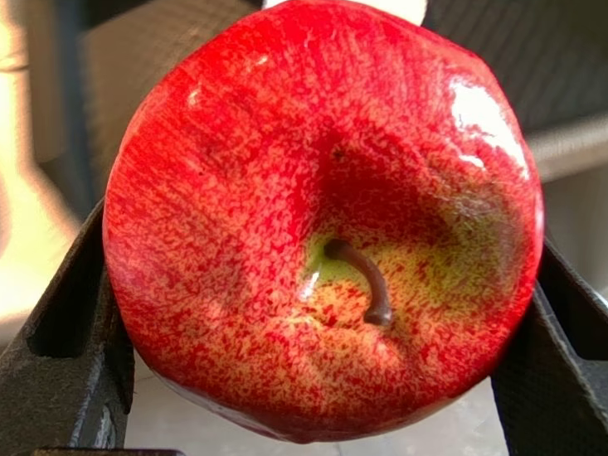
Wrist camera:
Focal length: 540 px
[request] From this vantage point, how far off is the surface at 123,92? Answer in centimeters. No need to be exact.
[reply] Its depth is about 39 cm.
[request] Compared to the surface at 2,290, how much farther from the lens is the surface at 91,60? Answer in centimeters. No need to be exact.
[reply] 6 cm, approximately.
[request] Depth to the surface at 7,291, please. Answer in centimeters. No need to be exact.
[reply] About 35 cm from the camera.
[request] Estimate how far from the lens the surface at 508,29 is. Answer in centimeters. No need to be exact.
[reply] I'd estimate 36 cm.
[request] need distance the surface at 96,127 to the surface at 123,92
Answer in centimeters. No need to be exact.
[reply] It's about 3 cm.
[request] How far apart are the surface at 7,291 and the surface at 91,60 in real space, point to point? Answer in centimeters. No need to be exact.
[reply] It comes to 19 cm.
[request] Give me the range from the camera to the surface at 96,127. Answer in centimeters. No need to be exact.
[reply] Around 38 cm.
